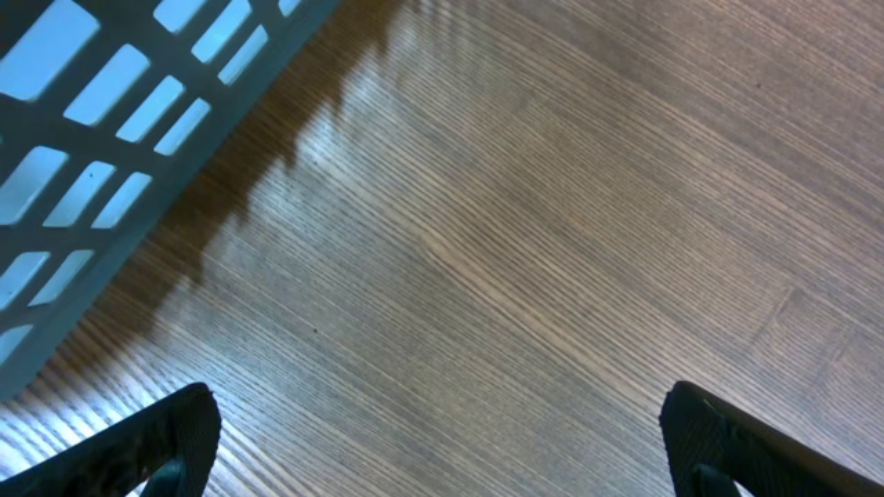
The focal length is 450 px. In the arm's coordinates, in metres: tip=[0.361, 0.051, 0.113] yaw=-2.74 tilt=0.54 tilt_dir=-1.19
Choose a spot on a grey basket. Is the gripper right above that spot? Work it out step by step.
Grey basket: pixel (136, 76)
Spot straight below the gripper: (439, 341)
Gap right in the image ≈ -0.094 m
Gap up in the image ≈ 0.089 m
Image right, in the arm's axes = (cos(yaw), sin(yaw)) = (cos(-2.74), sin(-2.74)) = (-0.920, -0.391)
Image up, in the arm's axes = (-sin(yaw), cos(yaw)) = (0.391, -0.920)
Move = gap right × image right + gap up × image up = -0.094 × (-0.920, -0.391) + 0.089 × (0.391, -0.920) = (0.121, -0.045) m
Goal = tip + move = (0.361, 0.051) + (0.121, -0.045) = (0.482, 0.006) m
Distance to move = √(0.121² + (-0.045)²) = 0.129 m
Lined up (within 0.02 m)? 0.129 ≥ 0.02, so no
